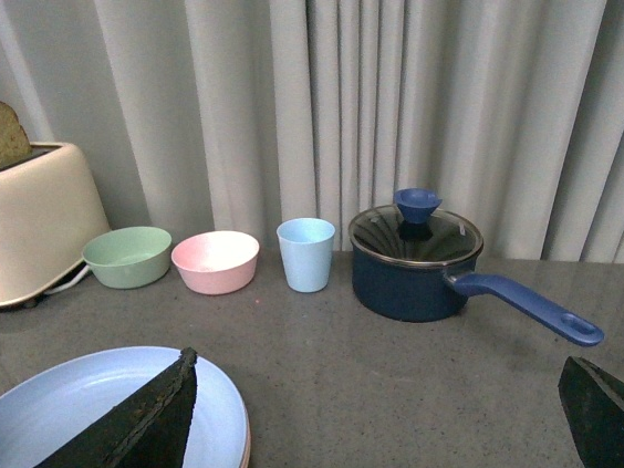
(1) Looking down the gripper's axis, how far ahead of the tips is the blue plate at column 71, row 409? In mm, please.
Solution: around 210 mm
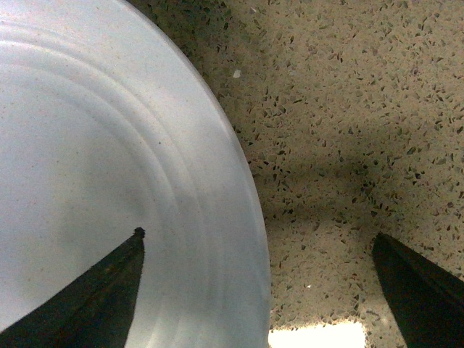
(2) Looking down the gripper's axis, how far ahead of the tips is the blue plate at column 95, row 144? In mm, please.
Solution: around 29 mm
